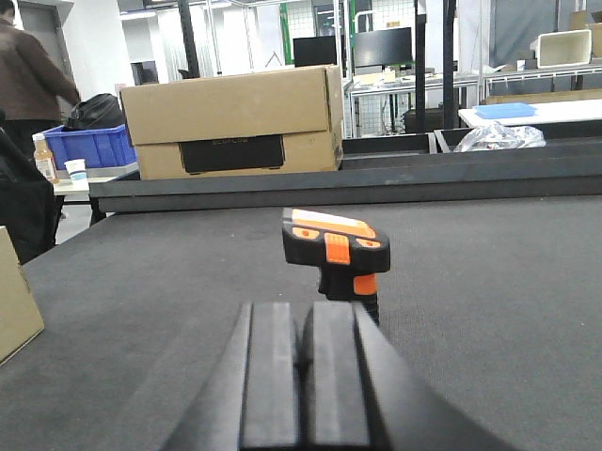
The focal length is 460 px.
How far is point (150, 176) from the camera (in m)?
1.13
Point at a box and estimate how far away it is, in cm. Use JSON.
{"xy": [264, 122], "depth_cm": 103.8}
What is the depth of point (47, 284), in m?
0.80
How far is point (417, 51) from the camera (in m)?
1.88
